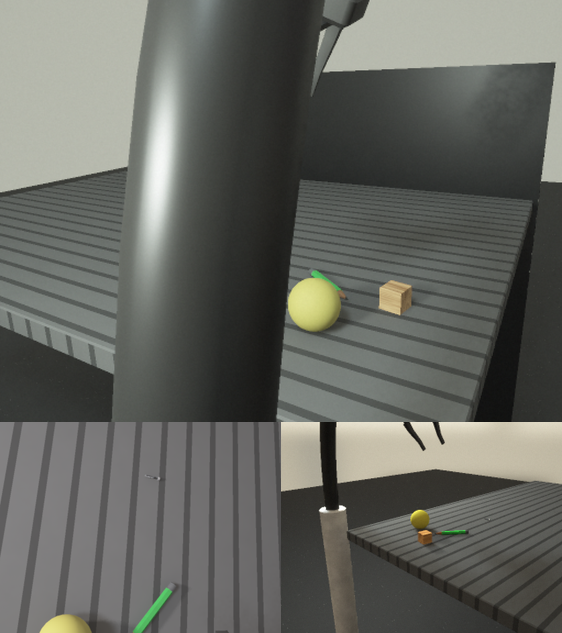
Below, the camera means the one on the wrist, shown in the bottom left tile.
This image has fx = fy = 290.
(1) Does the bolt at (153, 477) fall at a range of less than 100 centimetres from the camera?
1. No 2. Yes
Solution: 2
(2) How far off is the spot at (98, 555) from whoever took this picture?
1. 37 centimetres 2. 18 centimetres
Solution: 1
(3) Please determine how far apart the bolt at (153, 477) and the pencil at (151, 613) are.
1. 18 centimetres 2. 67 centimetres 3. 35 centimetres
Solution: 1
(4) The pencil at (151, 613): less than 30 centimetres from camera?
1. Yes 2. No
Solution: 2
